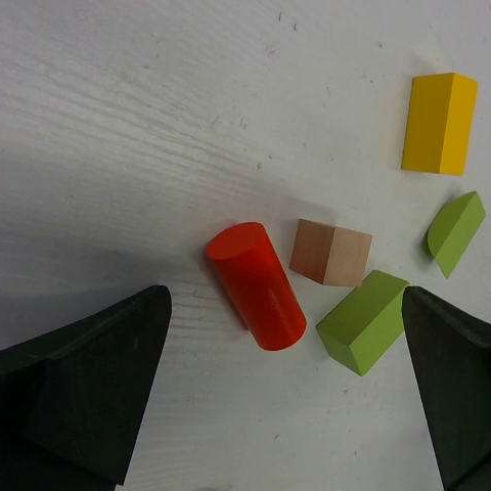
[request] The lime green block seen at column 363, row 326 or the tan cube seen at column 329, row 255: which is more compact in the real world?
[reply] tan cube
[request] Would the robot find the yellow block seen at column 443, row 99 too wide for its fingers, which open to 0.6 inches?
[reply] yes
[request] Looking at this image, is the red-orange cylinder seen at column 242, row 258 placed to the right or the left of the tan cube seen at column 329, row 255?
[reply] left
[request] Keeping the yellow block seen at column 443, row 99 where it is, which way must the red-orange cylinder seen at column 242, row 258 be moved to reach it, right or left?
[reply] right
[request] which way does the yellow block seen at column 443, row 99 need to move to get to the lime green block seen at column 363, row 326? left or right?
[reply] left
